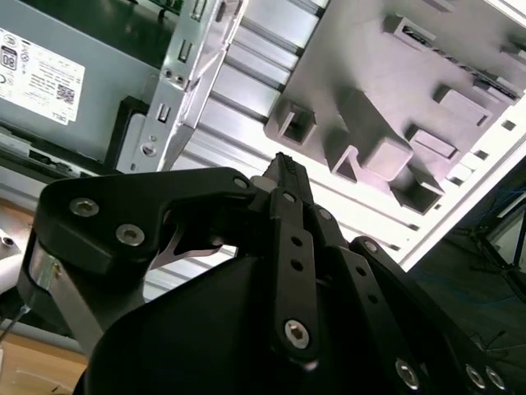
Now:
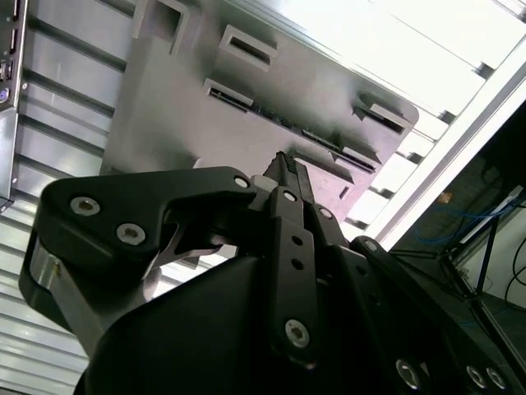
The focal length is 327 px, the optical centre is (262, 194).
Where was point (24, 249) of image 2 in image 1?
hidden
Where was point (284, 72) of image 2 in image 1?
[452, 16]
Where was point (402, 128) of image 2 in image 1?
out of view
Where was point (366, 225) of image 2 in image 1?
[485, 155]
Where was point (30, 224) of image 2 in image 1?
[200, 155]
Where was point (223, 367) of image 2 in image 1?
on the gripper
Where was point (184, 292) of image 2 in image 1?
on the gripper
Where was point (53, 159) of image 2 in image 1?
[238, 94]
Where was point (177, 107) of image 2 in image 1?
[359, 47]
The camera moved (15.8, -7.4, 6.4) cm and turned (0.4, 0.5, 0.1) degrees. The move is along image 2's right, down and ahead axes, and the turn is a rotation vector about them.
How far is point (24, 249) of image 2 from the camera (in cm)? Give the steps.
Same point in image 1: hidden, so can't triangulate
Depth by eye ≈ 34.5 cm
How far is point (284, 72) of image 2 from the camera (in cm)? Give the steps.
Same point in image 1: (452, 16)
Lens distortion: small
Without the rotation = (452, 16) rotated by (-0.4, -0.5, -0.1) degrees = (447, 20)
Disparity in x = 447 − 284 = 163 px
Pixels from centre = 447 − 262 = 185 px
Depth = (focal length × move right − pixels from centre × move ahead) ÷ disparity = (327 × 15.8 − 185 × 6.4) ÷ 163 = (5166.6 − 1184) ÷ 163 = 3982.6 ÷ 163 = 24.4 cm
